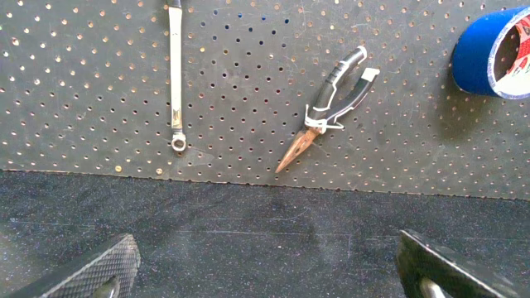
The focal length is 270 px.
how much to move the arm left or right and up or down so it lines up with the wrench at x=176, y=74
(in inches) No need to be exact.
Left: 4 inches; up: 1 inch.
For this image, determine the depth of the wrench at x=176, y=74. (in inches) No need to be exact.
Around 12 inches.
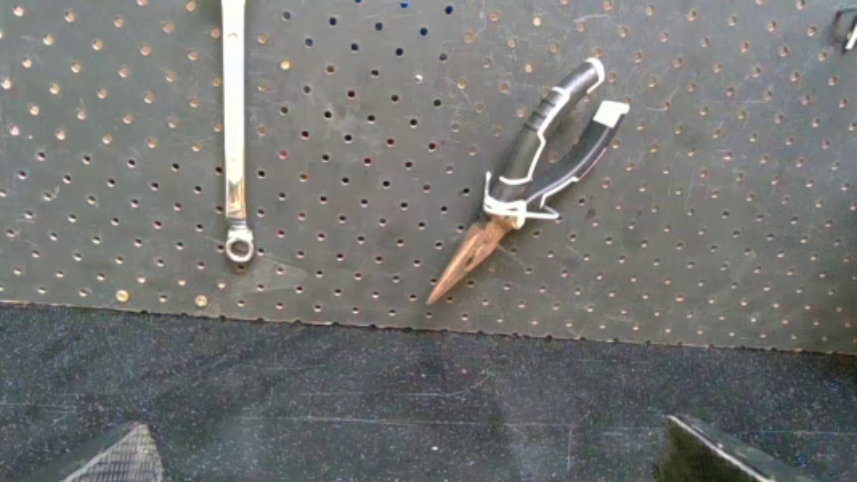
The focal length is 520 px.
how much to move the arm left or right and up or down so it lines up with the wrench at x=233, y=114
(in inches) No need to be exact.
Left: 4 inches; up: 1 inch.
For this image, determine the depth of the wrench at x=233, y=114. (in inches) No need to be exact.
Around 12 inches.
